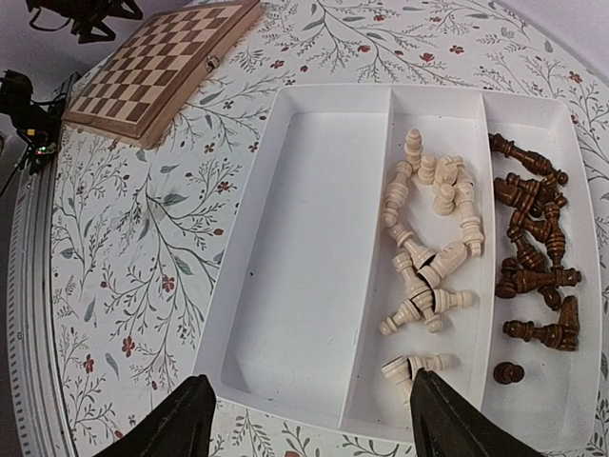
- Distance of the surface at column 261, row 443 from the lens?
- 0.198 meters.
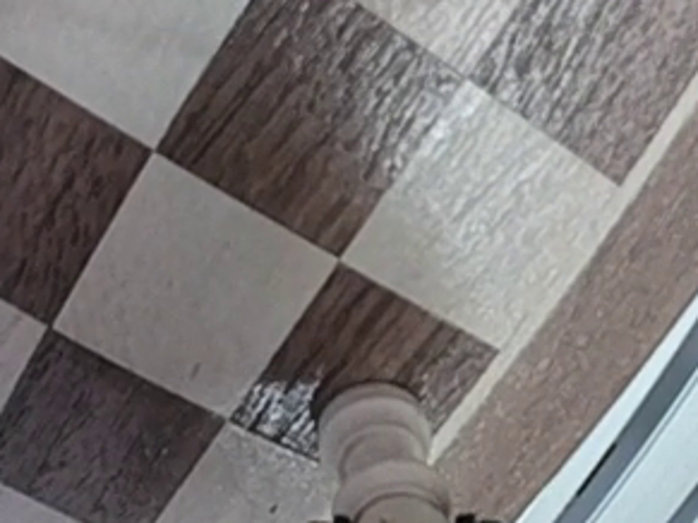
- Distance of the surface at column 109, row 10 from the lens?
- 0.097 meters.
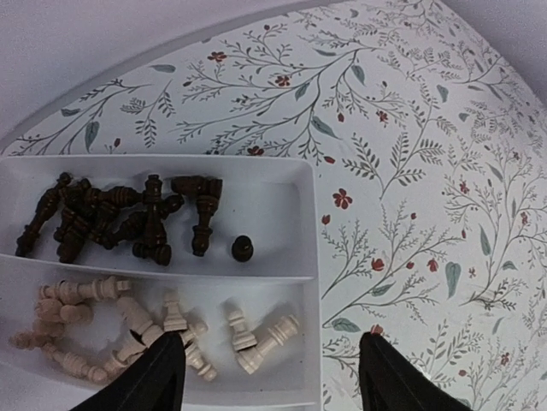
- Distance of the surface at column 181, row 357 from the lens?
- 0.092 meters.
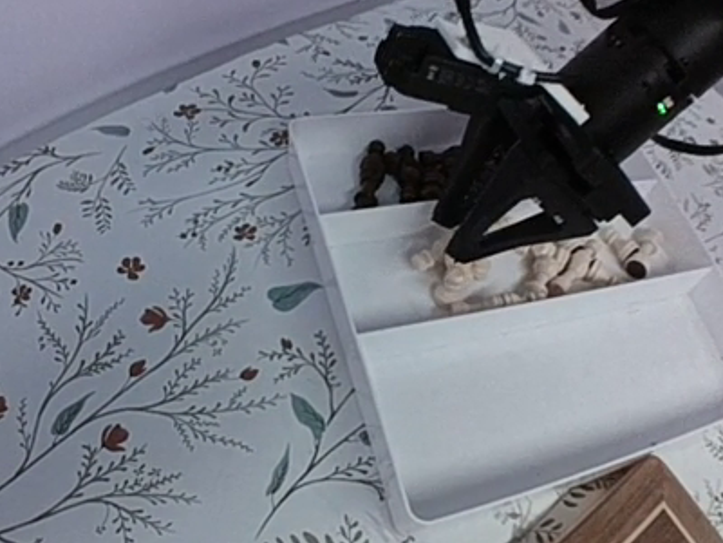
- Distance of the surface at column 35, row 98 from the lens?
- 0.410 meters.
